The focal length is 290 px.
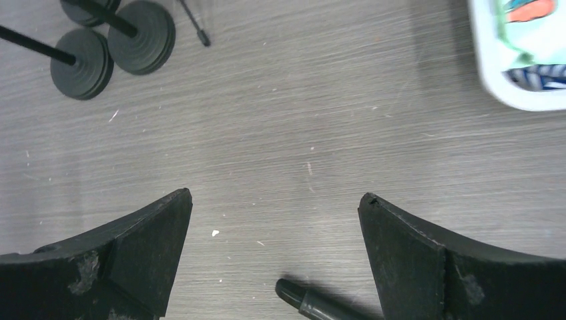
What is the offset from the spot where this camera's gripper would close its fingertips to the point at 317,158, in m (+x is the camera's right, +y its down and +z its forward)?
(0.049, -0.024, 0.204)

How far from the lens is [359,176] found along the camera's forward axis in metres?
0.339

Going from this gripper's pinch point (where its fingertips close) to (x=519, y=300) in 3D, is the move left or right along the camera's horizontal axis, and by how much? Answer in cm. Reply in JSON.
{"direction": "right", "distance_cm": 4.8}

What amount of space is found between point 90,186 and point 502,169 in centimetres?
54.8

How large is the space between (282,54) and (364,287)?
30.1 centimetres

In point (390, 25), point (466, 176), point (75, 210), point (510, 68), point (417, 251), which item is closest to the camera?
point (417, 251)

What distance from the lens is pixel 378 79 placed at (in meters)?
0.337

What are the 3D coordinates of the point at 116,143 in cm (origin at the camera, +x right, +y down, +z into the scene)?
(-24.6, -3.0, 43.4)

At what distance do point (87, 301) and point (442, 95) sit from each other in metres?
0.355

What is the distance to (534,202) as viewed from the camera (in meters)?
0.292

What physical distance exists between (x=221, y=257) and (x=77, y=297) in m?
0.329

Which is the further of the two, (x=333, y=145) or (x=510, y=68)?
(x=333, y=145)

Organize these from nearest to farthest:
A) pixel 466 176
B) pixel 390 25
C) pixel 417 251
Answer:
pixel 417 251 → pixel 466 176 → pixel 390 25

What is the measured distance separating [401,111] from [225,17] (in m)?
0.263

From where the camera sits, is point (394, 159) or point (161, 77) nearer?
point (394, 159)

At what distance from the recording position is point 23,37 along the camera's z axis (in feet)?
1.206

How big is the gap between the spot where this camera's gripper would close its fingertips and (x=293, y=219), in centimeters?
21.6

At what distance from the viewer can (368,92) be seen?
1.114 feet

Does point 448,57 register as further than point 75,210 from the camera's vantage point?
No

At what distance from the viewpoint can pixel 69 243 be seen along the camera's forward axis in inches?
3.26

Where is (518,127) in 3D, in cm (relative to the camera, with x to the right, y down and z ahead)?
(25.0, -3.8, 29.8)

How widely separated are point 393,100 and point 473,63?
90 millimetres

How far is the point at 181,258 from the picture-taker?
39.7 cm

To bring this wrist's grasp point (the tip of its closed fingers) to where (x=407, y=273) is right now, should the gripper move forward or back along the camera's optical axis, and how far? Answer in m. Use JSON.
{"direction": "back", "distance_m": 0.055}

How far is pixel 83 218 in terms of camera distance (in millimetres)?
445

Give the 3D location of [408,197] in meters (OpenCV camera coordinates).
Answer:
(0.145, 0.038, 0.324)

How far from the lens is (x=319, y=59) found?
14.04 inches
